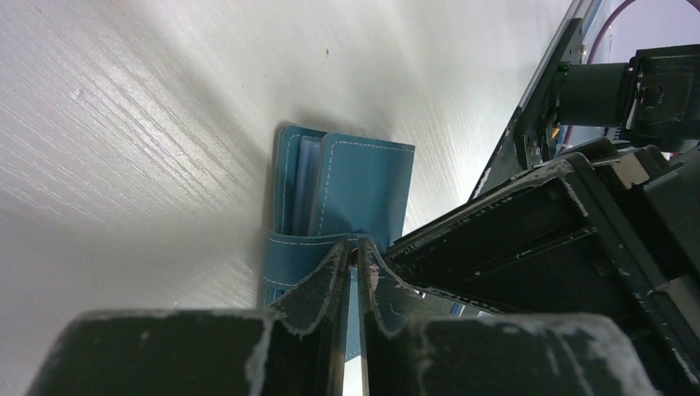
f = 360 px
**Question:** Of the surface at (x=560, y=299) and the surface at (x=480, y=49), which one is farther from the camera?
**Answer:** the surface at (x=480, y=49)

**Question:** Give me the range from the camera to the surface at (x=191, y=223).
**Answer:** around 11.8 cm

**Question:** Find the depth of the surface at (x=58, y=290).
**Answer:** around 9.4 cm

